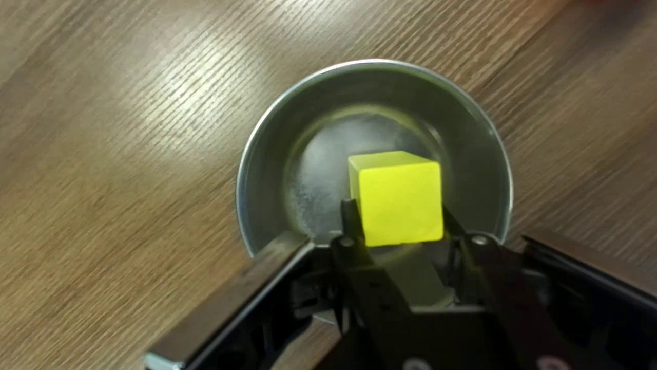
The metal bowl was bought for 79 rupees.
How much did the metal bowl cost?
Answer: The metal bowl cost 79 rupees.
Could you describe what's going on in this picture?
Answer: A black gripper is holding a bright yellow block above a round metal bowl. The bowl sits on a brown wood-grain surface, with light shining off the surface at the upper left.
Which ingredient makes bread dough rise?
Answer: Yeast
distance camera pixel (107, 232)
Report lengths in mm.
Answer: 226 mm.
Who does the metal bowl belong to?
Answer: Can't tell from the photo
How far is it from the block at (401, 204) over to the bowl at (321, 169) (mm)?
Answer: 77 mm.
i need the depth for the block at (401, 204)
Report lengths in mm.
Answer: 141 mm.
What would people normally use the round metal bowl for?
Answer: Holding or mixing food
